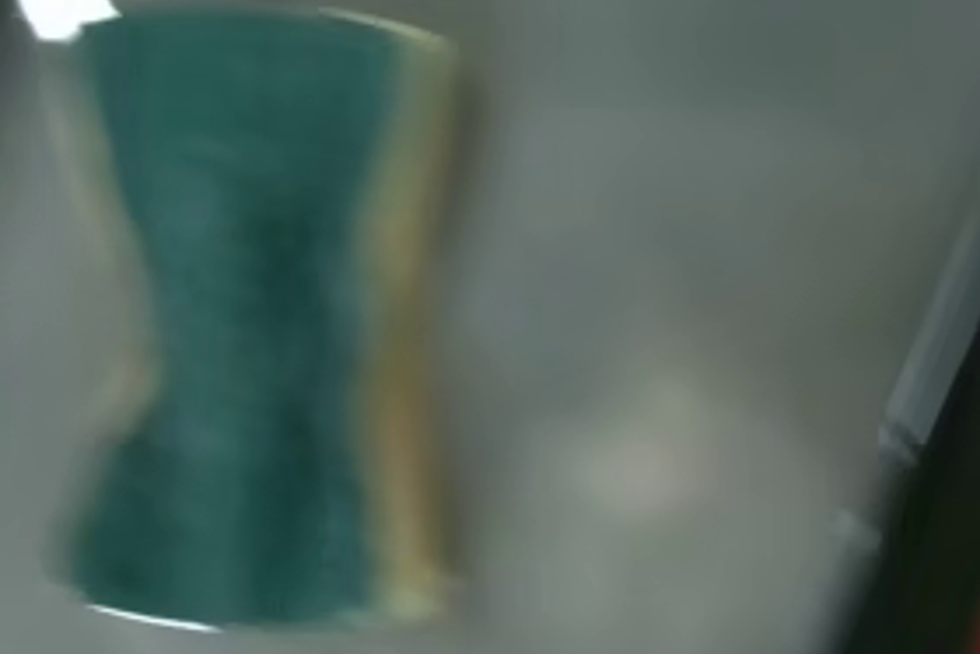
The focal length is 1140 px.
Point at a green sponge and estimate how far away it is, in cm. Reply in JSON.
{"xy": [267, 117], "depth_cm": 16.7}
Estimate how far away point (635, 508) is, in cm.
18.9
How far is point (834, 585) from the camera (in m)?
0.190
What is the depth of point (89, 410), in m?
0.187
